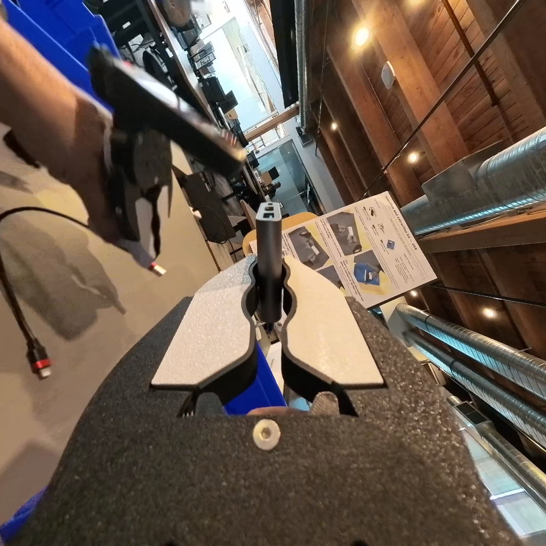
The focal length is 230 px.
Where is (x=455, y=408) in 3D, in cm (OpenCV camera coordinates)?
(396.5, 295.0, 498.6)

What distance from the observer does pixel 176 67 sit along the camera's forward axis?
83.79 inches

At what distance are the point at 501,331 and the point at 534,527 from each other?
9.374ft

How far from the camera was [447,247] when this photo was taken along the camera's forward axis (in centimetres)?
316.4

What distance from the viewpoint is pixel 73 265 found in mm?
259

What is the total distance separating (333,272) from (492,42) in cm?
268.8

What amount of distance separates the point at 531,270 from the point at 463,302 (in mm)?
1377

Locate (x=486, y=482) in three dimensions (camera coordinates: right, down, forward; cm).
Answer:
(393.9, 385.0, 421.6)

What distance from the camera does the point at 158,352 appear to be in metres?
0.072

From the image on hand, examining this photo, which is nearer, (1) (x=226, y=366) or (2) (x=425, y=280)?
(1) (x=226, y=366)

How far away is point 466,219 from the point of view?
229.2 centimetres

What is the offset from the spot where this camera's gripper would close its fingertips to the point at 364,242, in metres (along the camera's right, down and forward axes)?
(0.257, -0.075, 0.489)

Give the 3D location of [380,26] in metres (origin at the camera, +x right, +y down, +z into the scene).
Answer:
(1.393, -3.180, 2.957)

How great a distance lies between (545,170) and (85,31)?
224.5 centimetres

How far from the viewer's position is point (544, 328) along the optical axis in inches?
111.29

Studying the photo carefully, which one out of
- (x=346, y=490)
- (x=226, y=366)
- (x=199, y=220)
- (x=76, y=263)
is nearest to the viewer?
(x=346, y=490)

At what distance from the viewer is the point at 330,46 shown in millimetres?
4173

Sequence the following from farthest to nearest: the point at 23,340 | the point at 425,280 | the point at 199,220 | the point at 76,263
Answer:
the point at 199,220 → the point at 425,280 → the point at 76,263 → the point at 23,340

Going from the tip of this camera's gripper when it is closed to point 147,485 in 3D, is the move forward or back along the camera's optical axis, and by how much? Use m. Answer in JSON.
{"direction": "back", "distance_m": 0.101}

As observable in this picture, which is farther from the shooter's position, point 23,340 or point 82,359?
point 82,359

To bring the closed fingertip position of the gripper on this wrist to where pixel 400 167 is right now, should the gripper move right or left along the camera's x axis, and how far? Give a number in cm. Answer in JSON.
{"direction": "right", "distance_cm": 228.3}

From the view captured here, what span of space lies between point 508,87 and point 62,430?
3.662 meters

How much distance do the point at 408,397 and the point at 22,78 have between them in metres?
0.273

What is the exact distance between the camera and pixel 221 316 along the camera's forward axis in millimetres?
85

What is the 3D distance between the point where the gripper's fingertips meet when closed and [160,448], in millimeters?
109

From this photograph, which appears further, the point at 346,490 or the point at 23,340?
the point at 23,340

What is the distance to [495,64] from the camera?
2.196 metres
